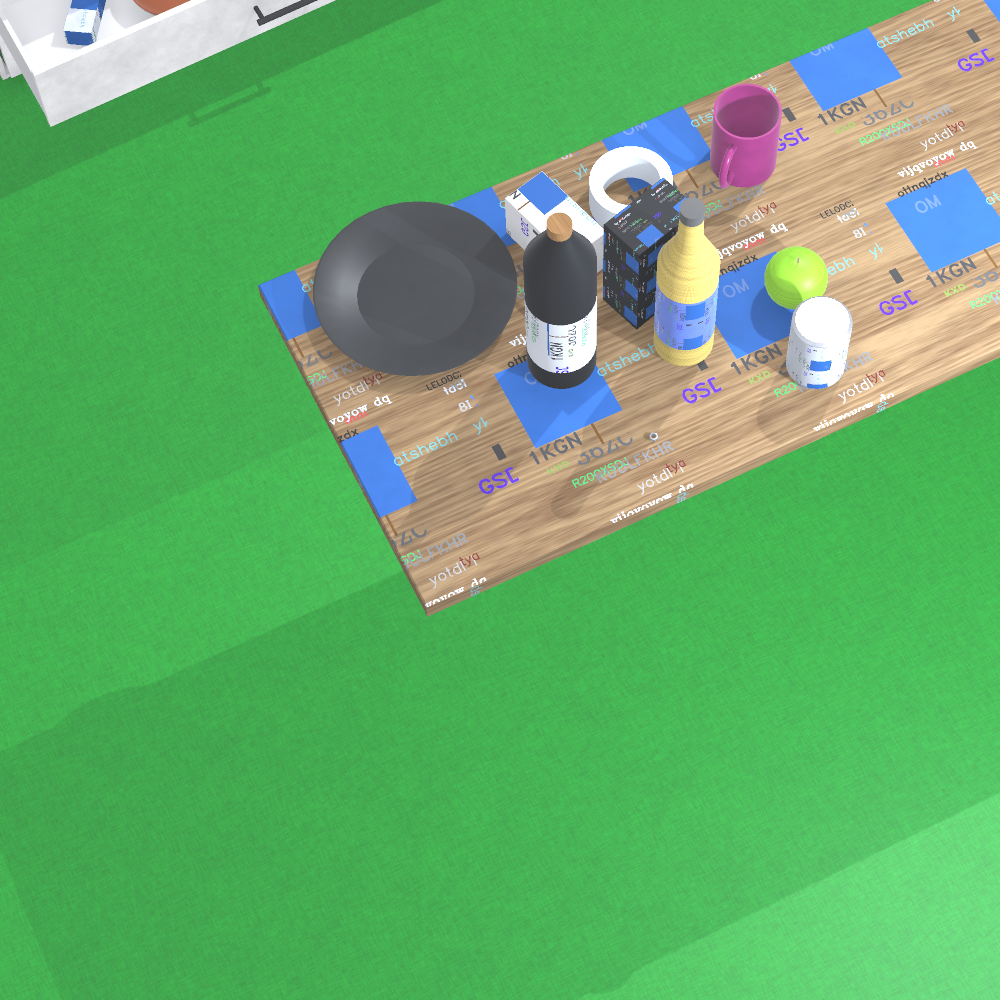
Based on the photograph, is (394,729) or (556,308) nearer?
(556,308)

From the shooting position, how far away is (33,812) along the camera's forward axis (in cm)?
364.4

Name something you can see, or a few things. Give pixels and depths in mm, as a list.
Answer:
- bottle (560, 304): 2977 mm
- plate (415, 288): 3227 mm

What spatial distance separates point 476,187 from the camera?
4.116 metres

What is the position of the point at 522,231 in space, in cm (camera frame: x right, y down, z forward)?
(2.9, -34.5, 321.7)

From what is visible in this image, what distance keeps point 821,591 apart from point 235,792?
3.026 ft

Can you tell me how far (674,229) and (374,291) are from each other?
415mm

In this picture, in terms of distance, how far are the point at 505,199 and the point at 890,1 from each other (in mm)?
1338

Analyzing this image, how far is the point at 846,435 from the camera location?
12.748 ft

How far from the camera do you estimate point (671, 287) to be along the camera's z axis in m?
3.013

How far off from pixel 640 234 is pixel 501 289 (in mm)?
238

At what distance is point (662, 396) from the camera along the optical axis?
10.329 ft

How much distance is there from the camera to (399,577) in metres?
3.798

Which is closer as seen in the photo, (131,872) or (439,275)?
(439,275)

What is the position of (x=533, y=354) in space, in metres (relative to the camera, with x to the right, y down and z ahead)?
(0.042, -0.181, 3.114)

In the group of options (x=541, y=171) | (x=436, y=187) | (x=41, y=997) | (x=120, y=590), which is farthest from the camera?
(x=436, y=187)

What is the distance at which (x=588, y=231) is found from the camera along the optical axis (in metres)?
3.167

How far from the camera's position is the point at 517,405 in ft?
10.331
